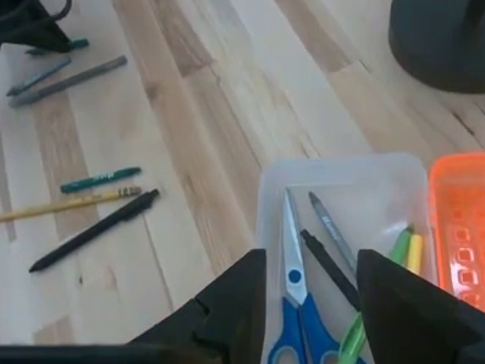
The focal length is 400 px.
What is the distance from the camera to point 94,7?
0.535 metres

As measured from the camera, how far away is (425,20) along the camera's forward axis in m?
0.362

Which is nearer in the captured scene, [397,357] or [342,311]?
[397,357]

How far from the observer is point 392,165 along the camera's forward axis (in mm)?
311

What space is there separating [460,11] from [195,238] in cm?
32.1

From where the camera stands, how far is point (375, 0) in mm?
418

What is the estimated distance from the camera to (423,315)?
0.065 m

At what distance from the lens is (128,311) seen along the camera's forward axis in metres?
0.353

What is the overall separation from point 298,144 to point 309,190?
0.050m

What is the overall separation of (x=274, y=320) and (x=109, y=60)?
357 millimetres

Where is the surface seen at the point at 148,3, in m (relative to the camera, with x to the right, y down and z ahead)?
(-0.115, -0.222, 0.511)

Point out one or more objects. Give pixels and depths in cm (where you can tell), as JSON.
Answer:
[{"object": "black pen", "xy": [328, 268], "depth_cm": 31.0}, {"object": "green marker", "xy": [363, 323]}]

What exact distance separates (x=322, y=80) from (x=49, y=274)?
32.3cm

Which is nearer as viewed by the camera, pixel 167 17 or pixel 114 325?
pixel 114 325

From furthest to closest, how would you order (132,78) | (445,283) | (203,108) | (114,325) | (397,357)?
(132,78)
(203,108)
(114,325)
(445,283)
(397,357)

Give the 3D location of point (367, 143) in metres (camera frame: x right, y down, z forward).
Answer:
(0.114, -0.035, 0.355)

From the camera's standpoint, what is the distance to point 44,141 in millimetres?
462

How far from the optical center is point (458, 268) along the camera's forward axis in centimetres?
29.0
